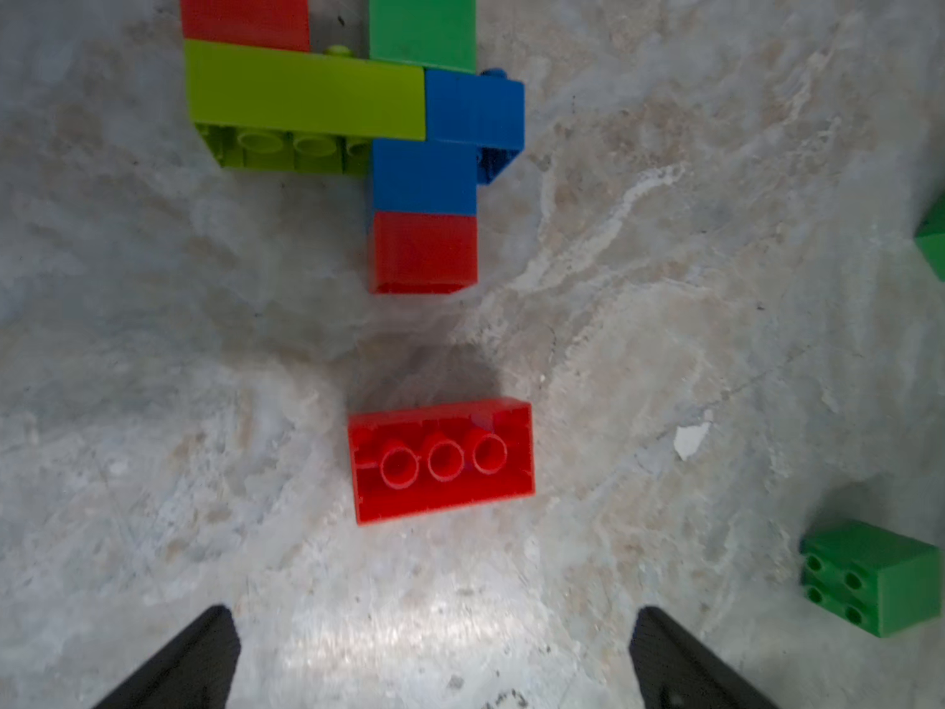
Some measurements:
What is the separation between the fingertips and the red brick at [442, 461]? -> It measures 5.9 cm.
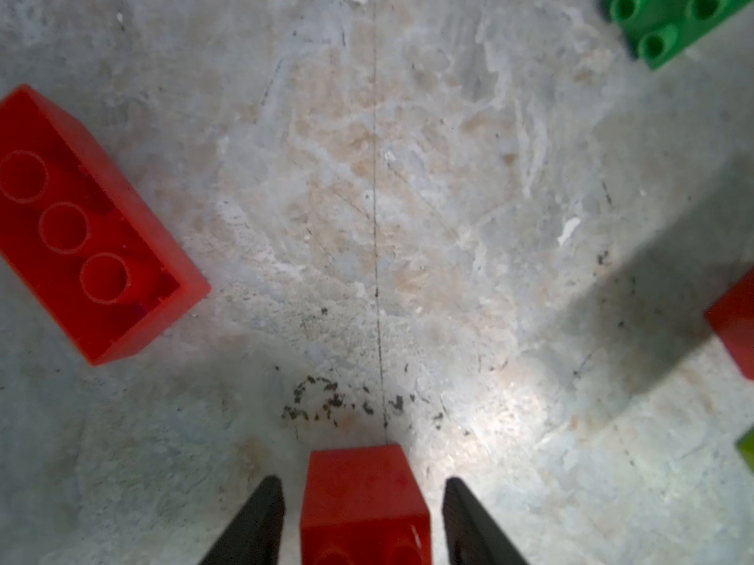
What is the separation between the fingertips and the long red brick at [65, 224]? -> It measures 10.2 cm.
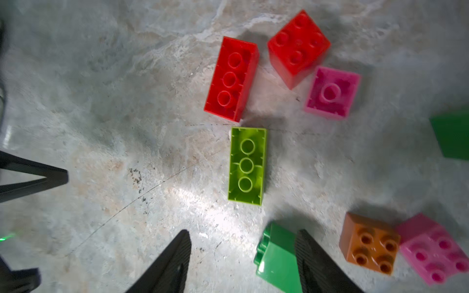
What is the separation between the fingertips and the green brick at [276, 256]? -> It measures 6.2 cm.
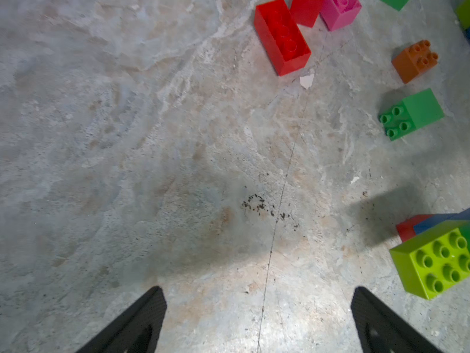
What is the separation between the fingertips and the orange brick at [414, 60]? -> It measures 29.2 cm.
